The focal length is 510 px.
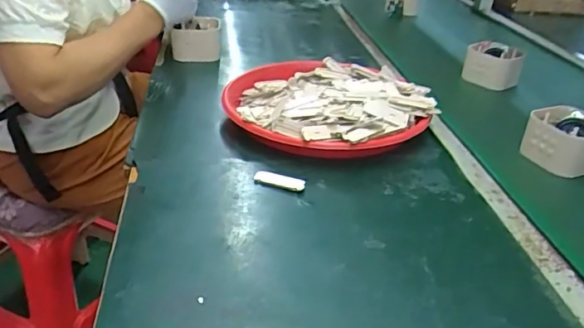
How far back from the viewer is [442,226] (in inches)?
21.06

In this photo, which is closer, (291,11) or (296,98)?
(296,98)

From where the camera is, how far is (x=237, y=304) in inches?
16.87

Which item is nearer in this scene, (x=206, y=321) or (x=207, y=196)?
(x=206, y=321)

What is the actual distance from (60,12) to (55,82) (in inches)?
4.35

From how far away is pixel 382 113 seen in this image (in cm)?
64.8

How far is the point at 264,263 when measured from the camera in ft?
1.554

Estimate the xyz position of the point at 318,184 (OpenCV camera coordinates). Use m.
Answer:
(0.030, 0.024, 0.595)

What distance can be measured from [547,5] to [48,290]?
1.464 meters

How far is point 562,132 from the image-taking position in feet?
2.141

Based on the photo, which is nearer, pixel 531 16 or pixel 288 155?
pixel 288 155

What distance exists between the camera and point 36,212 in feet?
3.122

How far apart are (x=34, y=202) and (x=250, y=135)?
0.531m

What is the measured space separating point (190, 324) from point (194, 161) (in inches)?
10.18

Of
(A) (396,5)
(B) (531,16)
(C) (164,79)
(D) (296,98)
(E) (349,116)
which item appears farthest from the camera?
(B) (531,16)

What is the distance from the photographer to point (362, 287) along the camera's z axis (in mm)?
456

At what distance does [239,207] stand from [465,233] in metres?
0.238

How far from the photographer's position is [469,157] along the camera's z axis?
684 mm

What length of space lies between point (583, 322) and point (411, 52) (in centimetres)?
72.8

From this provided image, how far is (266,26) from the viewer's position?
3.973ft

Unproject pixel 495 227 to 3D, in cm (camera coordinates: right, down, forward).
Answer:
(21.5, 6.7, 53.9)

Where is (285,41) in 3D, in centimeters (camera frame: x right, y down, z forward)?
(-1.3, -25.8, 107.7)

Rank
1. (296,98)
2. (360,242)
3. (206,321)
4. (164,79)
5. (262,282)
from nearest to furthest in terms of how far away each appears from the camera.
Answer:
(206,321) < (262,282) < (360,242) < (296,98) < (164,79)
